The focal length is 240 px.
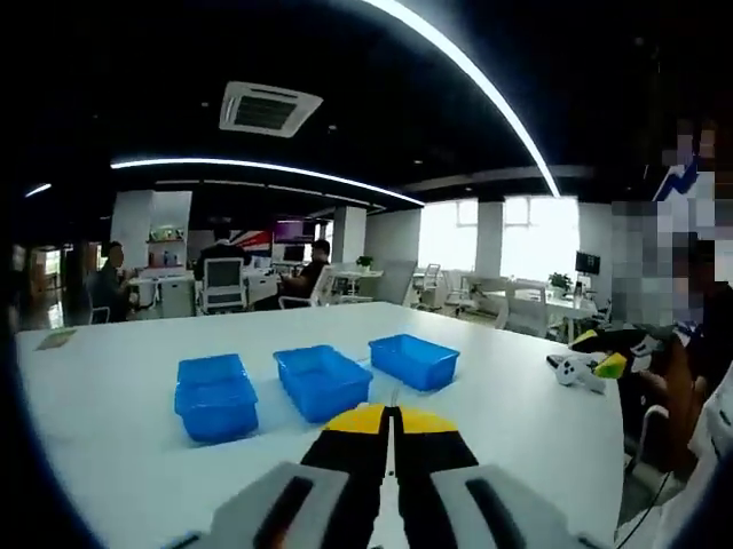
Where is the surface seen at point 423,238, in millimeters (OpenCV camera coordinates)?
(857, -1263, 5174)

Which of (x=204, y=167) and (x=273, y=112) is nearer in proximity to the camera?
(x=273, y=112)

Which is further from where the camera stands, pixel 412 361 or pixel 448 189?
pixel 448 189

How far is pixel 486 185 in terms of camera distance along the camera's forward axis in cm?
388.4

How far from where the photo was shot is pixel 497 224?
410.1cm

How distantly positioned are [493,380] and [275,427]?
43.5 centimetres

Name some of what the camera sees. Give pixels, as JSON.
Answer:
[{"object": "white table", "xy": [115, 378]}]

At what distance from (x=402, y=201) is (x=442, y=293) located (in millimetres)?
2236

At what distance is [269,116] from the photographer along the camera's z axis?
177.2 centimetres

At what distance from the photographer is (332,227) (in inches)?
198.52

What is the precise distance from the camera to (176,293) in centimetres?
213.0

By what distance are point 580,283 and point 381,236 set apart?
176.53 inches

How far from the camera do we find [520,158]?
2.751 meters

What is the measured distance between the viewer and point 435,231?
496.5 centimetres

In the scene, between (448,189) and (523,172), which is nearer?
(523,172)

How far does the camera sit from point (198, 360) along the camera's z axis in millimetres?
341

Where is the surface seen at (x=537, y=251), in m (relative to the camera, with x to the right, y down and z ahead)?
(2.719, -0.796, 3.618)

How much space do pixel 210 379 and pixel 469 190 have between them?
4.909 meters
